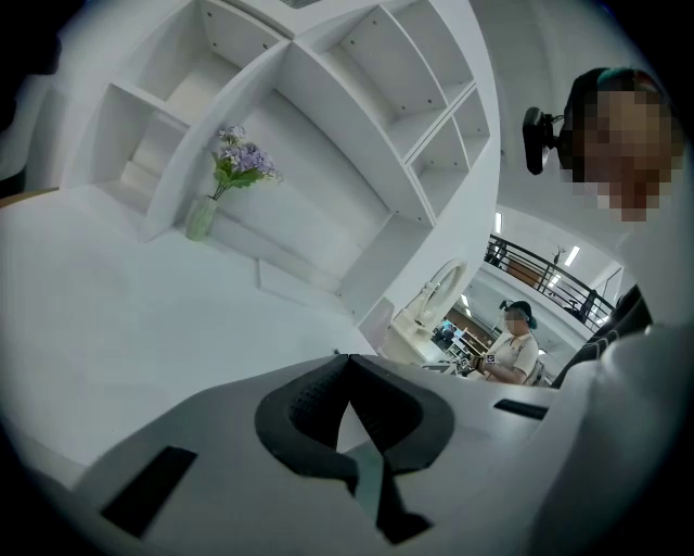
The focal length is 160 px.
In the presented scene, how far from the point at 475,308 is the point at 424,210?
16.846 feet

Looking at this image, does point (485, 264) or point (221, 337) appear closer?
point (221, 337)

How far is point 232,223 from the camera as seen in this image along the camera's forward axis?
1.545 ft

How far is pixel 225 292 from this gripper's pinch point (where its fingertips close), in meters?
0.339

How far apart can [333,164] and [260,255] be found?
438mm

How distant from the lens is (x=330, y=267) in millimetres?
763

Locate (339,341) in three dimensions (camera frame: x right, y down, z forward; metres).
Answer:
(-0.023, 0.194, 0.472)

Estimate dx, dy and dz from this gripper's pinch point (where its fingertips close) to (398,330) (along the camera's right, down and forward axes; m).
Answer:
(0.385, 0.362, 1.092)

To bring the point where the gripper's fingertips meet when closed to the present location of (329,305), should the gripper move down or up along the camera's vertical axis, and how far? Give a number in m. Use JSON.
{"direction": "down", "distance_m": 0.063}

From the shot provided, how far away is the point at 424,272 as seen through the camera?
3.932 ft

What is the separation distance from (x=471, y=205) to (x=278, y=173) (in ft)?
4.783

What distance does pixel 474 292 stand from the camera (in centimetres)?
411.4

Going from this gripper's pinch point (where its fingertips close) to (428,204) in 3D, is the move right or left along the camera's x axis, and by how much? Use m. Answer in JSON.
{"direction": "right", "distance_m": 0.284}

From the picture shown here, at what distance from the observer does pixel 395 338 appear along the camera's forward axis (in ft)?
3.891

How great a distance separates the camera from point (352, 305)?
73.3cm

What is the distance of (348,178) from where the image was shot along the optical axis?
1.955 feet

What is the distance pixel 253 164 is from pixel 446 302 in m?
2.009

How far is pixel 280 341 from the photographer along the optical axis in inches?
12.17

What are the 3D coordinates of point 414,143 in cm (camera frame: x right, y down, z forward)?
(19.9, -39.6, 38.7)

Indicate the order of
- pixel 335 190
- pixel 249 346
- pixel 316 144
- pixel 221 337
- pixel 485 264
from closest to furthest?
1. pixel 221 337
2. pixel 249 346
3. pixel 316 144
4. pixel 335 190
5. pixel 485 264

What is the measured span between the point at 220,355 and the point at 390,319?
115.0cm

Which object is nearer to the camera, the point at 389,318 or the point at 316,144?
the point at 316,144

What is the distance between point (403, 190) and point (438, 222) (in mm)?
212

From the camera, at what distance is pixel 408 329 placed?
1331mm

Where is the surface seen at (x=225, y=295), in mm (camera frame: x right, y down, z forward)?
(-262, 40, 301)

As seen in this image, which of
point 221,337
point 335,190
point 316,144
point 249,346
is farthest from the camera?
point 335,190

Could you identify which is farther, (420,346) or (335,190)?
(420,346)
